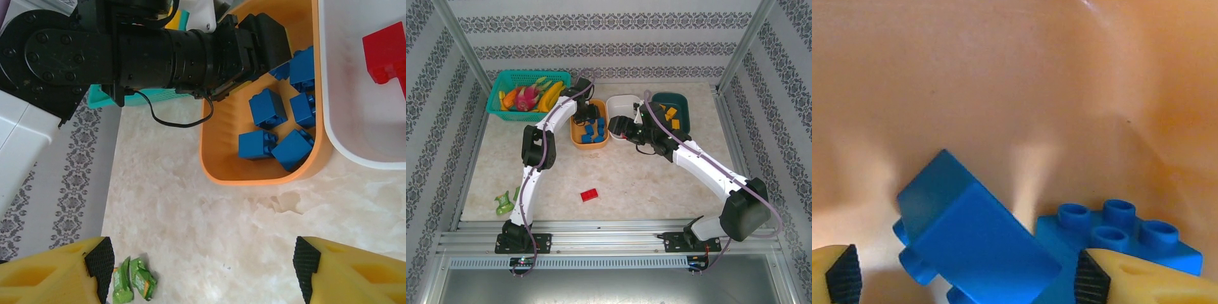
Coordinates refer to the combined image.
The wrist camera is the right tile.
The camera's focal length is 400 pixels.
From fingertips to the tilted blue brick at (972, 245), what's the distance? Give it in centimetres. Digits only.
1.3

